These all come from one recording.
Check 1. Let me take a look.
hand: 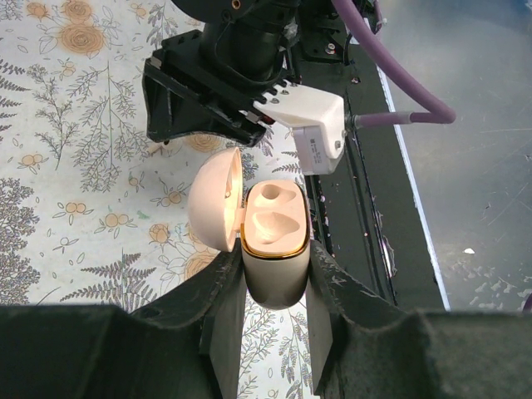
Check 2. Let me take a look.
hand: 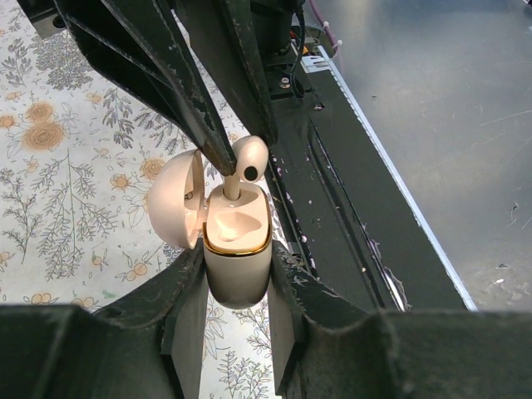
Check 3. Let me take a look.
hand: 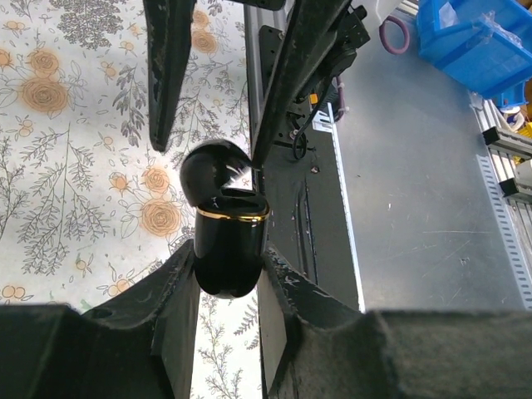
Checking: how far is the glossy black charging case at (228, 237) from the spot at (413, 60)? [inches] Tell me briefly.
About 29.2 inches apart.
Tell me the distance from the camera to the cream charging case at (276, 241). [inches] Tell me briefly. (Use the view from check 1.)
Approximately 4.4 inches.
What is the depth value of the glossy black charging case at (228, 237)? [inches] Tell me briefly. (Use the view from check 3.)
That's 3.9 inches.
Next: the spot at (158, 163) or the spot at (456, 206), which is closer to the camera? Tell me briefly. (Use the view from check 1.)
The spot at (158, 163), by the look of it.
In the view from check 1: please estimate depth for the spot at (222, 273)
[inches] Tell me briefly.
That's 4.1 inches.
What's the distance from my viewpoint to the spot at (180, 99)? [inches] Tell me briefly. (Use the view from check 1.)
It's 11.2 inches away.
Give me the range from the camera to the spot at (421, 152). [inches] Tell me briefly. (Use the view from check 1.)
Estimated at 17.8 inches.
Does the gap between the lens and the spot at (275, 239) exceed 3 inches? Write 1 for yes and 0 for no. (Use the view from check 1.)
1
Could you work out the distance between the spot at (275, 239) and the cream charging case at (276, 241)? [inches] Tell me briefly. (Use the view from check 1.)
Roughly 0.1 inches in a straight line.
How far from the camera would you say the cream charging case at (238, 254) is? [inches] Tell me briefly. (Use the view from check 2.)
It's about 4.2 inches away.
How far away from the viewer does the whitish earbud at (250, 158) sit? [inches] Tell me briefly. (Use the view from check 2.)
Around 5.1 inches.
